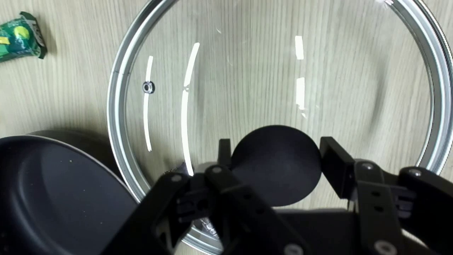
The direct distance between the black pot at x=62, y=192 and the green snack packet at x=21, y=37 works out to 0.225 meters.
